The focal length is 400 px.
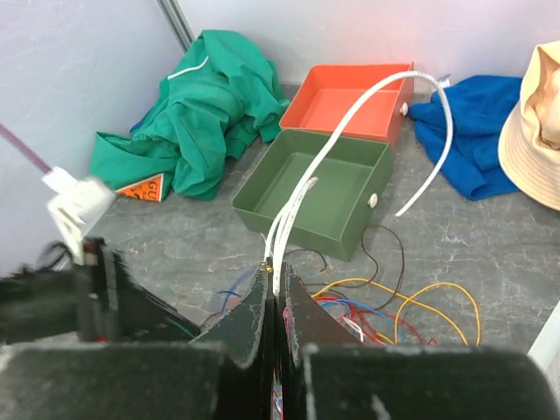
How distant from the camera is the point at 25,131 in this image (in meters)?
0.709

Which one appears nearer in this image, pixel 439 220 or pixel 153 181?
pixel 439 220

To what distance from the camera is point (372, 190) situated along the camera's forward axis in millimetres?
578

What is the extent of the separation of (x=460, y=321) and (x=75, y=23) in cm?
82.0

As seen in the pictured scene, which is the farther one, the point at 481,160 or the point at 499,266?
the point at 481,160

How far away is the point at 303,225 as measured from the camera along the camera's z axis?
62.5cm

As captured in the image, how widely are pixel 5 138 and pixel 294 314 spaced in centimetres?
77.6

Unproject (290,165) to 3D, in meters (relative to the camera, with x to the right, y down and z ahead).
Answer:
(0.019, -0.080, 0.714)

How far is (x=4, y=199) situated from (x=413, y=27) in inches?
30.75

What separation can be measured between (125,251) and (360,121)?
49.0cm

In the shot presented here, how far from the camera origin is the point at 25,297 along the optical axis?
30.8cm

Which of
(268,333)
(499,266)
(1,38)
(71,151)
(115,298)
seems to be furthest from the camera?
(71,151)

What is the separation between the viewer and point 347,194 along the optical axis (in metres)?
0.635

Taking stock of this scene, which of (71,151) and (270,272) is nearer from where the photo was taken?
(270,272)

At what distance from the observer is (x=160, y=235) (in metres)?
0.707

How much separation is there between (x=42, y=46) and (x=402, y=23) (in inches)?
24.99

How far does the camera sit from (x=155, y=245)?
697 millimetres

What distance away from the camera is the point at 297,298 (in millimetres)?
105

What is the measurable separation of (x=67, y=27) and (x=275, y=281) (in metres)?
0.808

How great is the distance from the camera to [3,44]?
654mm

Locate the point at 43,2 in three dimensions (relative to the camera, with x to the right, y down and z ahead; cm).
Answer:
(-41.2, -36.2, 69.1)

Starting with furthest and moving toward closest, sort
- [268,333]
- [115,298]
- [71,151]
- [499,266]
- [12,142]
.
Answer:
[71,151] → [12,142] → [499,266] → [115,298] → [268,333]

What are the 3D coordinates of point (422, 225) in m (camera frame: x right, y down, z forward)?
(0.206, 0.022, 0.565)
